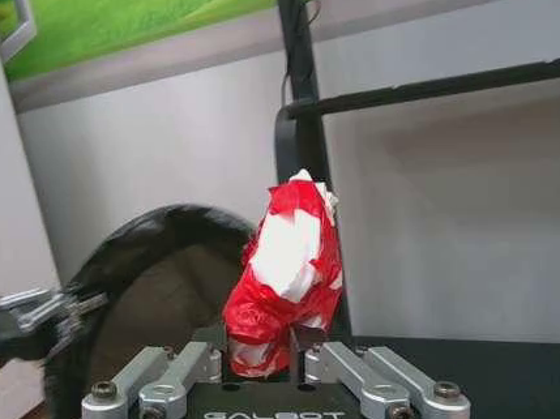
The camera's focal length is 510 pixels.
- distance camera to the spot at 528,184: 94 cm
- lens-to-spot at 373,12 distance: 96 cm
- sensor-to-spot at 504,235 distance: 98 cm
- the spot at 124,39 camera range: 117 cm
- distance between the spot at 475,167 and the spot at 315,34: 39 cm
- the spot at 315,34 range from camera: 101 cm
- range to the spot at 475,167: 97 cm
